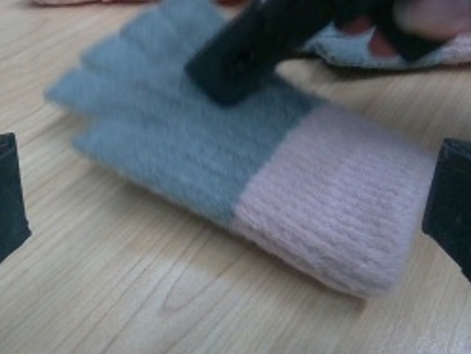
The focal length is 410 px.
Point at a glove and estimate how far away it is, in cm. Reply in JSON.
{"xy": [309, 180], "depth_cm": 15.0}
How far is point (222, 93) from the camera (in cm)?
16.4
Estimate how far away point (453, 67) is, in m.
0.236
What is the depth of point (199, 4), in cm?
20.5
